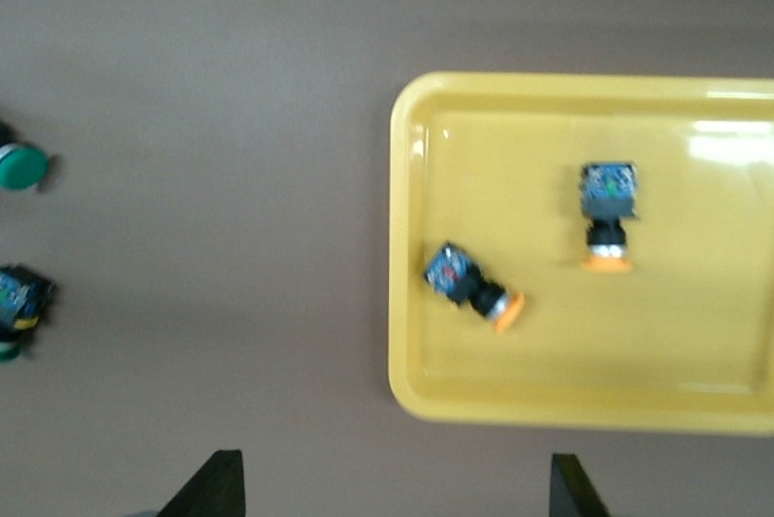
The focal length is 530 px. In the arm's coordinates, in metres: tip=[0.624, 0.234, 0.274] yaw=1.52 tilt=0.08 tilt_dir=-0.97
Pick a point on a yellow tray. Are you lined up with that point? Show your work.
Yellow tray: at (706, 339)
Going straight down, the gripper lands at: (442, 292)
Gap right in the picture ~ 0.215 m
Gap up in the picture ~ -0.040 m
Picture right, in the arm's axes = (cos(yaw), sin(yaw)) = (cos(1.52), sin(1.52)) = (0.051, 0.999)
Picture up, in the arm's axes = (-sin(yaw), cos(yaw)) = (-0.999, 0.051)
Move = gap right * picture right + gap up * picture up = 0.215 * (0.051, 0.999) + (-0.040) * (-0.999, 0.051) = (0.051, 0.213) m
New position = tip + move = (0.624, 0.234) + (0.051, 0.213) = (0.675, 0.447) m
Length of the move = sqrt(0.051**2 + 0.213**2) = 0.219 m
Lined up (within 0.02 m)? 0.219 >= 0.02, so no
